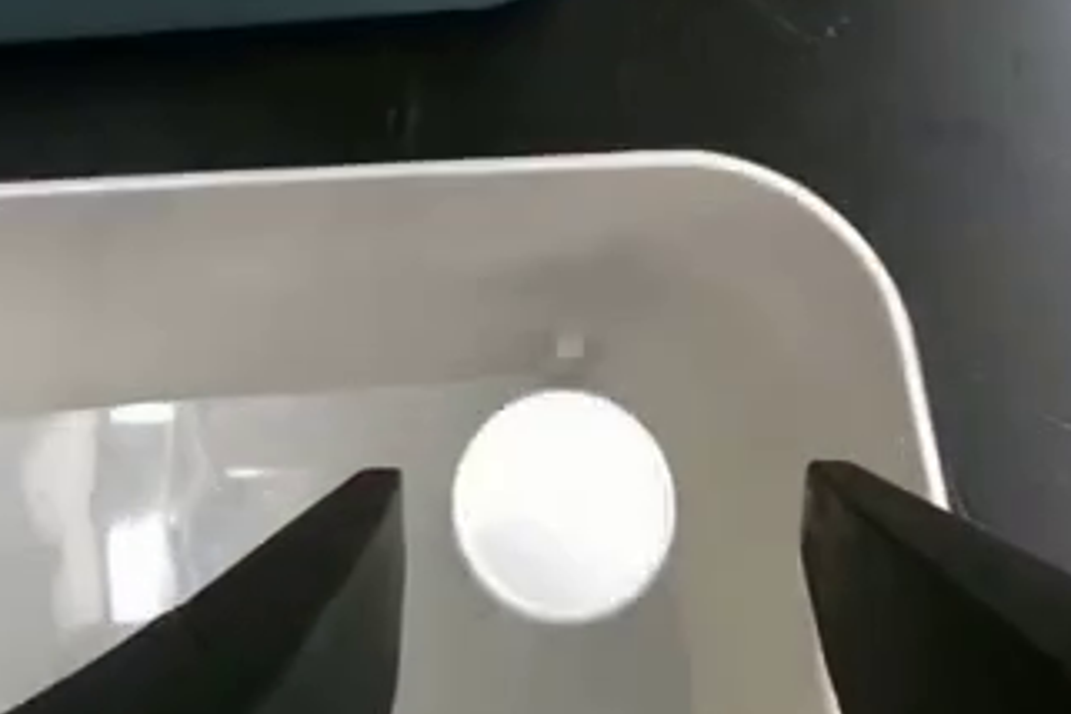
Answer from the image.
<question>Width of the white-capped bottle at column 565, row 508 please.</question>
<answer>2.6 centimeters, roughly.</answer>
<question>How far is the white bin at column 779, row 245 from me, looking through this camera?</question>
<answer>It's roughly 12.7 centimeters from the lens.</answer>
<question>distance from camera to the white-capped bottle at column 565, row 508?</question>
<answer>Roughly 12.6 centimeters from the viewpoint.</answer>
